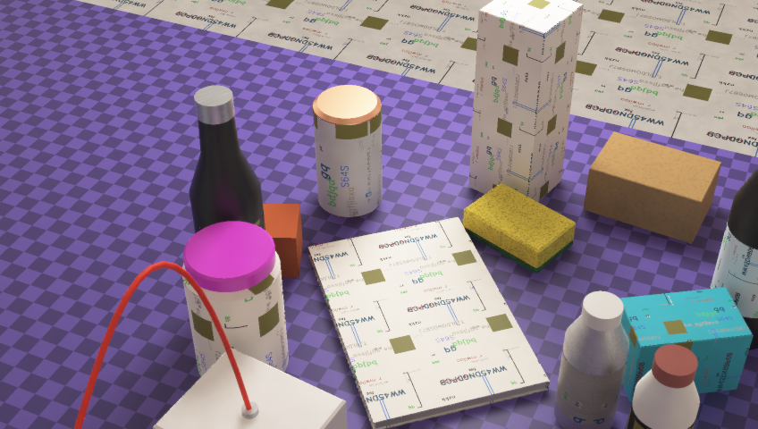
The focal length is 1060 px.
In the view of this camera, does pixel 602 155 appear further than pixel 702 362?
Yes

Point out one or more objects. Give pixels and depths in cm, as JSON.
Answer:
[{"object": "jar", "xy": [236, 294], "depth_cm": 82.3}, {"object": "bottle", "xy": [667, 391], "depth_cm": 75.5}]

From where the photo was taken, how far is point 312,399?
802mm

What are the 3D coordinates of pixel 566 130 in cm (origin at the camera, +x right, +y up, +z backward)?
(18.9, 8.5, -107.7)

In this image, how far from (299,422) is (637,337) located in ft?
0.92

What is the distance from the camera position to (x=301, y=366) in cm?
92.2

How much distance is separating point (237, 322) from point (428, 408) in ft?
0.57

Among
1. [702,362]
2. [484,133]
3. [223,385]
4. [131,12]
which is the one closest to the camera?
[223,385]

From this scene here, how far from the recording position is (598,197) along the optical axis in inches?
41.93

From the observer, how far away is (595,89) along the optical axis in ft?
8.38

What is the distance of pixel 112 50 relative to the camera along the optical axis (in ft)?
4.38

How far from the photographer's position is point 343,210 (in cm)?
106.5

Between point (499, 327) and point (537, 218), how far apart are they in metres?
0.14

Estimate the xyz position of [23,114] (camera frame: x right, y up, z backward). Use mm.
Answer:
(-409, 115, -1225)

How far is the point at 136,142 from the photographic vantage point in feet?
3.87

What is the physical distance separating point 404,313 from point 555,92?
25.9 cm

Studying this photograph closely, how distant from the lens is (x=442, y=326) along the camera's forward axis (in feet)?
3.09

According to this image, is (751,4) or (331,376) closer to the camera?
(331,376)
